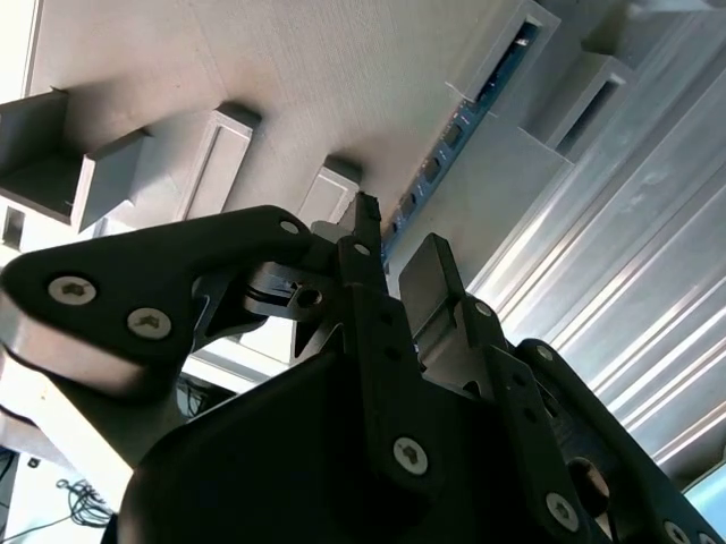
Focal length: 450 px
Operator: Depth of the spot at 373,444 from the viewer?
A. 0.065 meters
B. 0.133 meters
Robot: A
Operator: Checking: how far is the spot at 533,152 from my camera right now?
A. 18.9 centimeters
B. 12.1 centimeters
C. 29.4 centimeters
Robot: A
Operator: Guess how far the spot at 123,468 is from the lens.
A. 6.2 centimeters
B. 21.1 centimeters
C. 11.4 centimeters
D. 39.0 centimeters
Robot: A
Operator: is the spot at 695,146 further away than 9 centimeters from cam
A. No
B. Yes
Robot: B
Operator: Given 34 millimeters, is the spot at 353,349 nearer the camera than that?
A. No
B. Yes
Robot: A
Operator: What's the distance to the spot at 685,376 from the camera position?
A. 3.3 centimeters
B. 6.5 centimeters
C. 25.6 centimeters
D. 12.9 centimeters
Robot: C
